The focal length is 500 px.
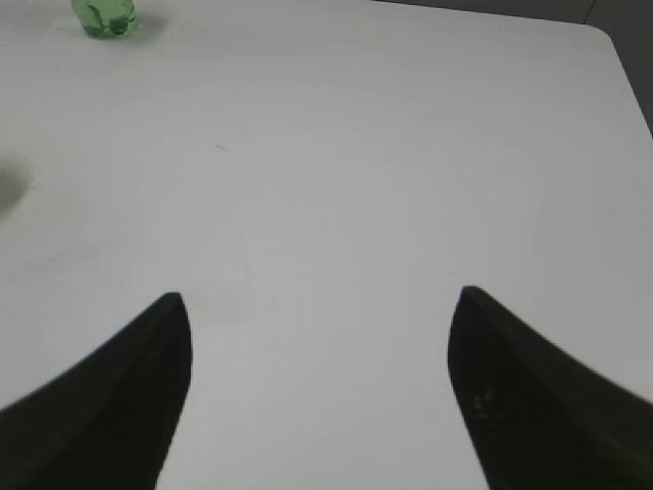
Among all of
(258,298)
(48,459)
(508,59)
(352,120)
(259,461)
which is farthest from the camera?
(508,59)

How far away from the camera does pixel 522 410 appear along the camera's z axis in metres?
0.086

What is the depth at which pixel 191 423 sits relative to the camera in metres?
0.303

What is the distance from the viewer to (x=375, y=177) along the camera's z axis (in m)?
0.436

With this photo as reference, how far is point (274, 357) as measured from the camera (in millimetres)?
331

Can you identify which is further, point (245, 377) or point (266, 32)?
point (266, 32)

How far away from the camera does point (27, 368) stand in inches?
12.60

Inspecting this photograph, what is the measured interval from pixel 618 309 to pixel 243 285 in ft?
0.893

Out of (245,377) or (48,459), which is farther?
(245,377)

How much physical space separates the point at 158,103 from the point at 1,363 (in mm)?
265

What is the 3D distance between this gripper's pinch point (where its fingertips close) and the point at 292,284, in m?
0.247

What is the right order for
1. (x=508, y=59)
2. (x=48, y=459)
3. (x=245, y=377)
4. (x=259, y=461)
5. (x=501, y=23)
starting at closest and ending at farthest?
(x=48, y=459), (x=259, y=461), (x=245, y=377), (x=508, y=59), (x=501, y=23)

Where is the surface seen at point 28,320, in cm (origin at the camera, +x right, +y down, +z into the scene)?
(-20.2, 6.3, 34.0)

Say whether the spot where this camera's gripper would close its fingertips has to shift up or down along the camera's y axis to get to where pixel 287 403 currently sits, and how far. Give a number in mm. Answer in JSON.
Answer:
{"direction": "down", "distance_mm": 85}

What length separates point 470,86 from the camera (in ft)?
1.713

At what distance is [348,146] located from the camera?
45.8 centimetres

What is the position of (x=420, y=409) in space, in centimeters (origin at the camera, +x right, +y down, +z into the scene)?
(5.8, 11.5, 31.4)

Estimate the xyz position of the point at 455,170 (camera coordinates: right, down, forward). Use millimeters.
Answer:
(113, -49, 445)

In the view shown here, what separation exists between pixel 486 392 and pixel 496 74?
0.502m

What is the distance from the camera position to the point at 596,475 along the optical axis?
0.064 m

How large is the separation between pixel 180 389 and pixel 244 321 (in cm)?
23.8

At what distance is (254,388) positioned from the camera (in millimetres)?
318

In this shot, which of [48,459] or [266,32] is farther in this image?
[266,32]

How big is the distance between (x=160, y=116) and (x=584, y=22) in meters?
0.535

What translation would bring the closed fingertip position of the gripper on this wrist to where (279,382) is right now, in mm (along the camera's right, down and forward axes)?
(-30, 74, 200)

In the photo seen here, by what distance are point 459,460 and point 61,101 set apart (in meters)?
0.456

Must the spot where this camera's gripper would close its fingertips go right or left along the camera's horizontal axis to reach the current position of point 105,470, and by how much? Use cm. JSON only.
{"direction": "left", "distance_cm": 3.2}
